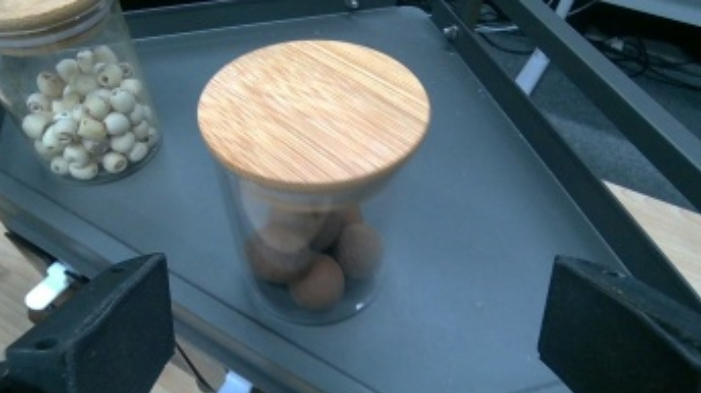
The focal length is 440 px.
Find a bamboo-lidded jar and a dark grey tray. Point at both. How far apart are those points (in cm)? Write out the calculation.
Bamboo-lidded jar: at (312, 106), depth ≈ 12.8 cm
Dark grey tray: at (424, 371), depth ≈ 17.1 cm
Difference in the image plane ≈ 9.9 cm
Depth difference = 17.1 − 12.8 = 4.3 cm
Distance = √(difference in the image plane² + depth difference²) = √(9.9² + 4.3²) = 10.8 cm
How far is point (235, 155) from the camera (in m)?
0.117
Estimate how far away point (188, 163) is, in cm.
23.7
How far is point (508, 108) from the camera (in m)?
0.261
